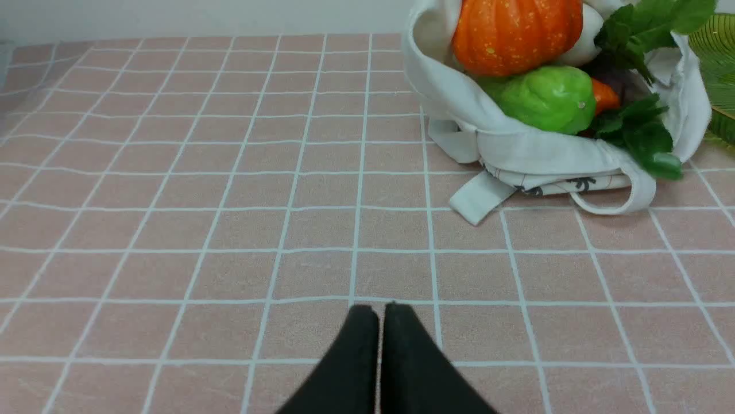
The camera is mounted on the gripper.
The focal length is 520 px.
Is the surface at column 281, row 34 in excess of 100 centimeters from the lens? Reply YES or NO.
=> NO.
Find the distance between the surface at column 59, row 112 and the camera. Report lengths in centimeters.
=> 45.5 centimeters.
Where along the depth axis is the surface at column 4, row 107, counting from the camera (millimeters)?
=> 464 millimeters.
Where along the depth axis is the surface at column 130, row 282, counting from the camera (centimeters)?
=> 31.0 centimeters.
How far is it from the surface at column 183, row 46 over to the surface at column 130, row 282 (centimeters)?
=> 32.3 centimeters.
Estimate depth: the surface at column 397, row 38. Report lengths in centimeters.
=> 54.7 centimeters.
